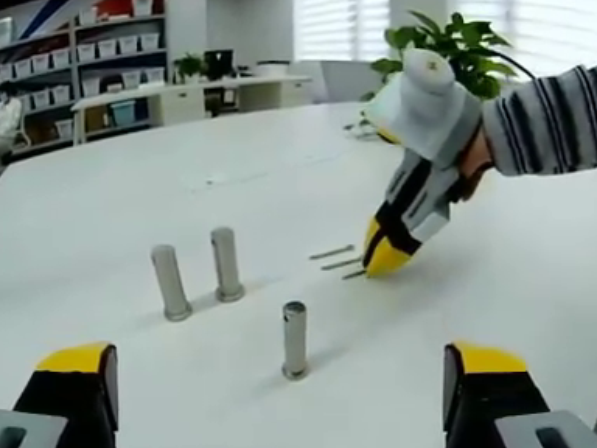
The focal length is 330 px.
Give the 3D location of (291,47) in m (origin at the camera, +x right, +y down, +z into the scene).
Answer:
(-0.062, -2.406, 4.058)

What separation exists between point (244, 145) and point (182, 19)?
4.835 metres

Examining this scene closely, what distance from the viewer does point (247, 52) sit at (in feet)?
16.118

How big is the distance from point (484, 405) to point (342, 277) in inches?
9.72

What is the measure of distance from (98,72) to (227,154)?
4.523 metres

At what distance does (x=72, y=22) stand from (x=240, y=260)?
203.60 inches

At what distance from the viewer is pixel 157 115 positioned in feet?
9.048

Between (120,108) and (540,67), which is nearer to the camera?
(540,67)

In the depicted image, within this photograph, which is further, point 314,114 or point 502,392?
point 314,114

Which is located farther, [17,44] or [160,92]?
[17,44]

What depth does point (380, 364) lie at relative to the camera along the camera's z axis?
222 mm

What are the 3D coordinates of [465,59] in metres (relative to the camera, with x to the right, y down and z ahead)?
(0.444, -0.415, 0.701)

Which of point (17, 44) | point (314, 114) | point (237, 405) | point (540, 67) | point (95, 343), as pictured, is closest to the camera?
point (237, 405)

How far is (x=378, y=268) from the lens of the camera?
0.302 metres

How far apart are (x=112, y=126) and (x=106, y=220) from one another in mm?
4398

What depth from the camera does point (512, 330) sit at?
0.237 m

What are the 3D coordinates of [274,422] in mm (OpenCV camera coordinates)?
(-13, 125, 181)

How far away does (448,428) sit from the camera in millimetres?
82

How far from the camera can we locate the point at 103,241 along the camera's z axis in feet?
1.189

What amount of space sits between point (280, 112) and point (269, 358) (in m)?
1.071

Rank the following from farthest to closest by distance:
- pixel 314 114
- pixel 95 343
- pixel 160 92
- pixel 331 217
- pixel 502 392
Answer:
pixel 160 92
pixel 314 114
pixel 331 217
pixel 95 343
pixel 502 392

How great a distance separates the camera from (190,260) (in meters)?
0.339

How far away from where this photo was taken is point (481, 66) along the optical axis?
687 millimetres
